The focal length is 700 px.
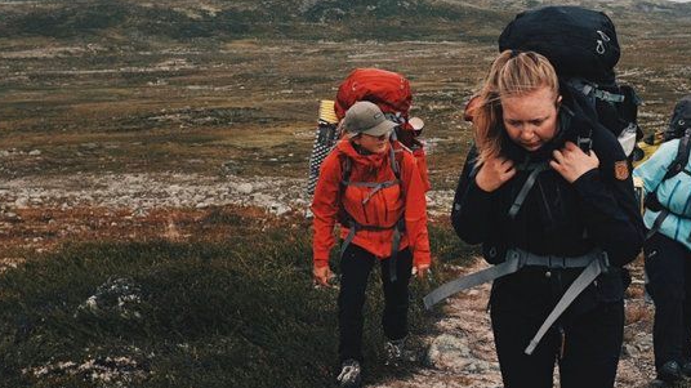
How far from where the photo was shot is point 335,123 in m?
6.72

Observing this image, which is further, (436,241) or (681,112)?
(436,241)

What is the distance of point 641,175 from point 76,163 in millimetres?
26102

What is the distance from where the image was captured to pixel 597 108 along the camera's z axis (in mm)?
3255

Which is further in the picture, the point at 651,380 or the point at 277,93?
the point at 277,93

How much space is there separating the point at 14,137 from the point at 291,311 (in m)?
31.9

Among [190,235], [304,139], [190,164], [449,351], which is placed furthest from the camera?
[304,139]

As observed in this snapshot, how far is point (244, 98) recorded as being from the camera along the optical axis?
50.4 meters

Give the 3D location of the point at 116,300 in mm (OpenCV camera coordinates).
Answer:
(-2357, 1116, 7631)

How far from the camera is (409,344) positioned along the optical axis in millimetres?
6789

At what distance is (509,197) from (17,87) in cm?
6660

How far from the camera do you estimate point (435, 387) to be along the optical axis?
5792mm

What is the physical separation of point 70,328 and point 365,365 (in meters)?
2.97

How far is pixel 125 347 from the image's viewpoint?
6.68m

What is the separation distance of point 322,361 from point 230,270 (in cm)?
293

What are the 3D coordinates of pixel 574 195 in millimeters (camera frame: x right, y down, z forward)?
(1028, 6, 3053)

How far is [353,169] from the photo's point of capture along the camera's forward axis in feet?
18.0

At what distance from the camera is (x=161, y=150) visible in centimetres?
3072

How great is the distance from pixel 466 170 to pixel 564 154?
46 centimetres

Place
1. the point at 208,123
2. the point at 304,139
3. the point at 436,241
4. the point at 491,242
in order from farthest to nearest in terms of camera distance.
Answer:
1. the point at 208,123
2. the point at 304,139
3. the point at 436,241
4. the point at 491,242

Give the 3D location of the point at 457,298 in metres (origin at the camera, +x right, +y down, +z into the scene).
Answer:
(1.40, 1.30, 8.61)

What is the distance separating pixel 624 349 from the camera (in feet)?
21.5
